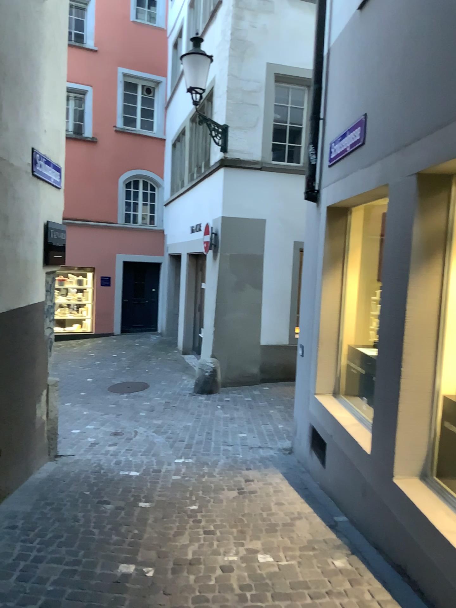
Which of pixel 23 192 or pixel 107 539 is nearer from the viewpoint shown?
pixel 107 539

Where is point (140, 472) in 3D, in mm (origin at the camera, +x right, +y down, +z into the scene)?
(-788, 1589, 4578)

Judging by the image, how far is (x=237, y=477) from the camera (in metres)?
4.51

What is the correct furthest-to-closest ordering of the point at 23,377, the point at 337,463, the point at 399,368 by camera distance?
the point at 23,377 → the point at 337,463 → the point at 399,368

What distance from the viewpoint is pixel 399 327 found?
2916 millimetres

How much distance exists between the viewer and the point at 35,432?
448cm

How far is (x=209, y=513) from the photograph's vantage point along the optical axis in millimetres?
3645

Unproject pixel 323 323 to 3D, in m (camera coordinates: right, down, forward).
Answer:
(0.90, 0.24, 4.73)

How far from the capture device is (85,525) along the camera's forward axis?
10.9ft

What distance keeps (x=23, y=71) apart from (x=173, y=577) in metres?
3.53

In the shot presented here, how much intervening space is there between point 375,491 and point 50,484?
2.60 metres

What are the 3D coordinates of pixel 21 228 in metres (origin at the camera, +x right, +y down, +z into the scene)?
(-1.61, -0.54, 3.95)

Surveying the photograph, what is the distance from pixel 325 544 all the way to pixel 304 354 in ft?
6.46

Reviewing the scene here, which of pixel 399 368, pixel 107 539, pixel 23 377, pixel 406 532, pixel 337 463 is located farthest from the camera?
pixel 23 377

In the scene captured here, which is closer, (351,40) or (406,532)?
(406,532)

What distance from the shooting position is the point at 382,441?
2982mm

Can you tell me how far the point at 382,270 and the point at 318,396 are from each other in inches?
72.4

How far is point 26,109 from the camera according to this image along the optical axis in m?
3.80

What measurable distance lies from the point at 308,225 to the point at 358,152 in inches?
50.2

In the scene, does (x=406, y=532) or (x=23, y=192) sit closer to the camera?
(x=406, y=532)

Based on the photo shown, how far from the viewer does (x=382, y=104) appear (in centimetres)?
321

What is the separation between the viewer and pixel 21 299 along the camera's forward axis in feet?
13.3

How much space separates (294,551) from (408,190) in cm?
220
